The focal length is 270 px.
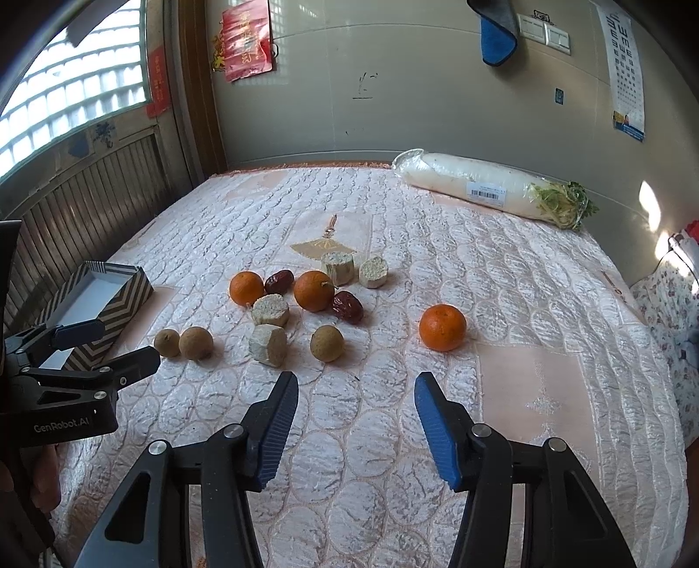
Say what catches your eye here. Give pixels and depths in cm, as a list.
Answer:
- long white radish (480,186): 32.9 cm

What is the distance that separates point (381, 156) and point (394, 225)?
0.477m

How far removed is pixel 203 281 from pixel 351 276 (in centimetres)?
16.2

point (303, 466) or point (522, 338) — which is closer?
point (303, 466)

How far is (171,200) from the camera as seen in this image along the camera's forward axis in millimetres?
597

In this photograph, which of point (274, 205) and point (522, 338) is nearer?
point (522, 338)

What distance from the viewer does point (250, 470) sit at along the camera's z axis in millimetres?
60

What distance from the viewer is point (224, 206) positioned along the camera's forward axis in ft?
1.356

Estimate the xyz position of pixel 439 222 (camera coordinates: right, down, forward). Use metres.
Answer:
(0.115, -0.114, 0.323)

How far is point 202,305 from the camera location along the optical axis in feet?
0.775

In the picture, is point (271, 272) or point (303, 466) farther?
point (271, 272)

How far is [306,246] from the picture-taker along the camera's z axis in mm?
295

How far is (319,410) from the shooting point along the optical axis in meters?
0.161

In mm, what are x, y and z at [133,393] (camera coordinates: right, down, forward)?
(-183, 70, 164)

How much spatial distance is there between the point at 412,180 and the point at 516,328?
0.995 ft

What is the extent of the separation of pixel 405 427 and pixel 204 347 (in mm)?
155

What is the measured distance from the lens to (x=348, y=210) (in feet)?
1.172

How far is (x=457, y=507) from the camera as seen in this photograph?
109mm
